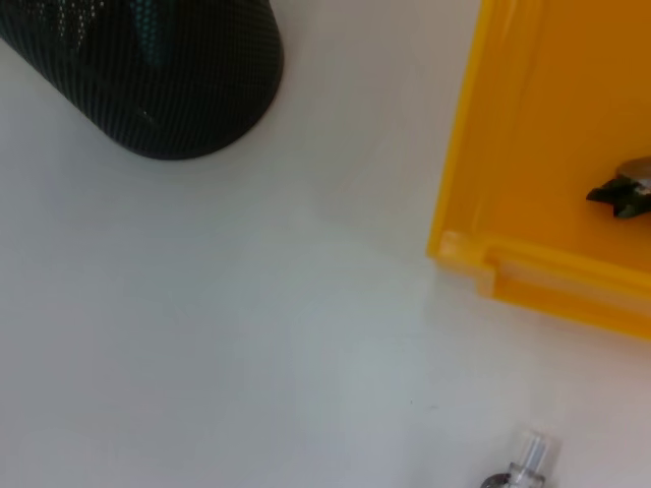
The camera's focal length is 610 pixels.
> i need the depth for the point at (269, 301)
0.21 meters.
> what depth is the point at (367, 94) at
0.23 meters.
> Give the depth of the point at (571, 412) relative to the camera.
0.19 meters.
